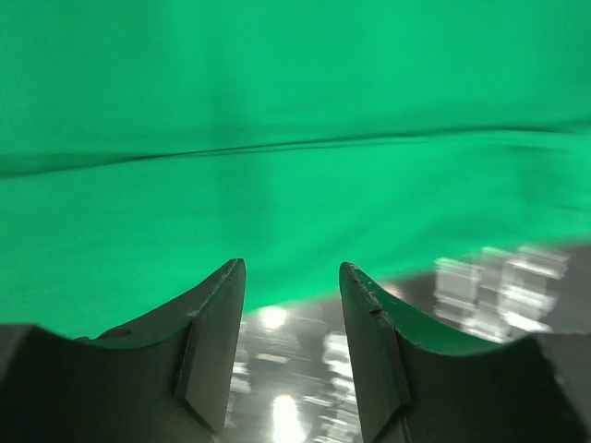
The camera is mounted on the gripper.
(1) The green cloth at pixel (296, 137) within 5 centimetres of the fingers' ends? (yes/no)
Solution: No
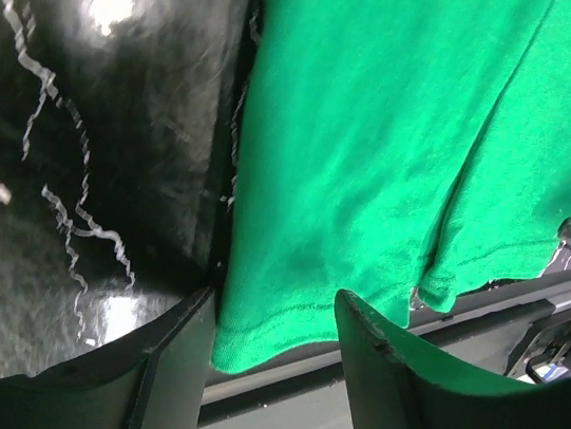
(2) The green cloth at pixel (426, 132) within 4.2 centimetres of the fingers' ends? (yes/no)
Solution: No
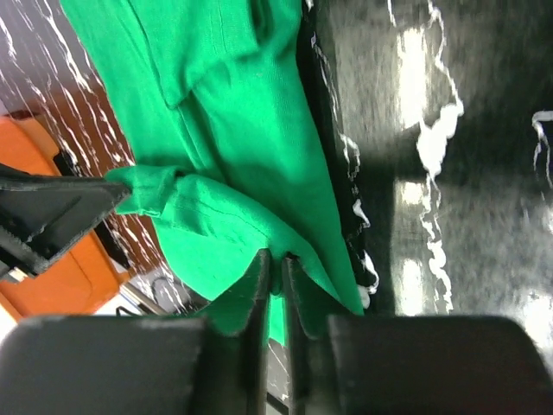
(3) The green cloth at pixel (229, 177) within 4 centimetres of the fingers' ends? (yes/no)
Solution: No
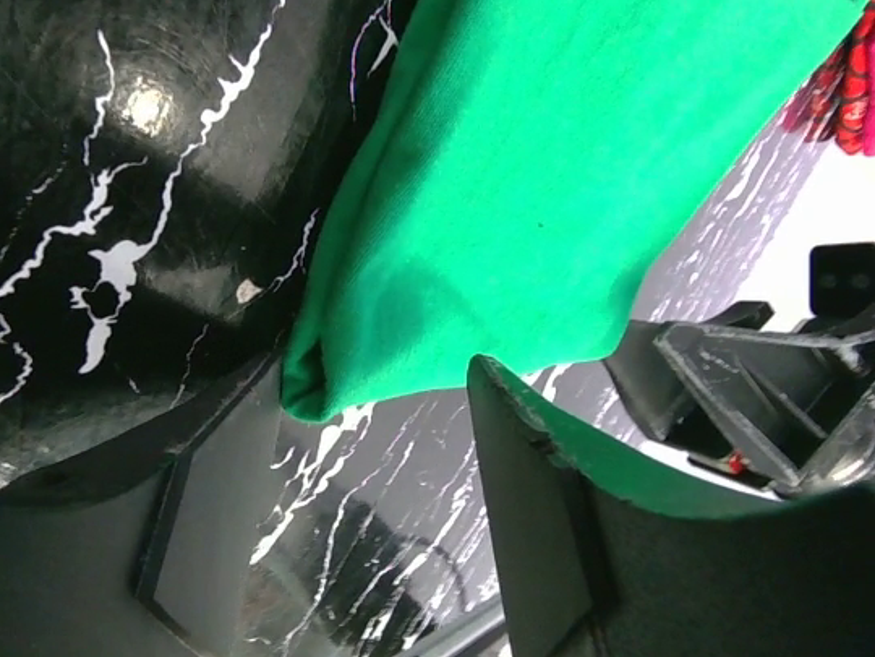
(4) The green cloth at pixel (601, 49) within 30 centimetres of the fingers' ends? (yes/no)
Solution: Yes
